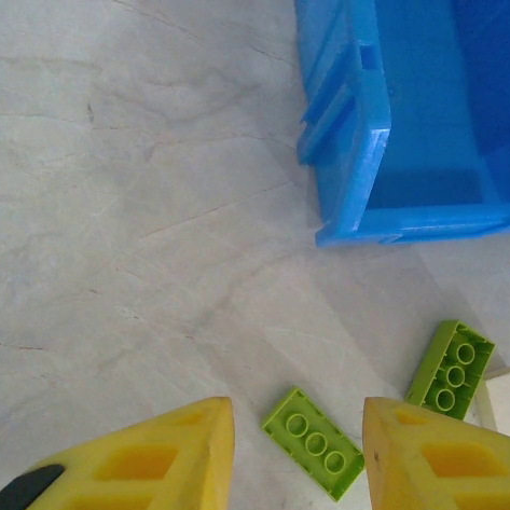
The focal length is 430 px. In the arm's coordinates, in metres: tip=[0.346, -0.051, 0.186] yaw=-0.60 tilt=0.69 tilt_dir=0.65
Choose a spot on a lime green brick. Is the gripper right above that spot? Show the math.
Lime green brick: at (448, 376)
Going straight down, the gripper lands at: (225, 372)
Gap right in the image ≈ 0.134 m
Gap up in the image ≈ -0.005 m
Image right, in the arm's axes = (cos(yaw), sin(yaw)) = (cos(-0.60), sin(-0.60)) = (0.825, -0.565)
Image up, in the arm's axes = (-sin(yaw), cos(yaw)) = (0.565, 0.825)
Move = gap right · image right + gap up · image up = 0.134 · (0.825, -0.565) + (-0.005) · (0.565, 0.825) = (0.108, -0.080) m
Goal = tip + move = (0.346, -0.051) + (0.108, -0.080) = (0.454, -0.131) m
Length of the move = √(0.108² + (-0.080)²) = 0.134 m
Lined up (within 0.02 m)? 0.134 ≥ 0.02, so no
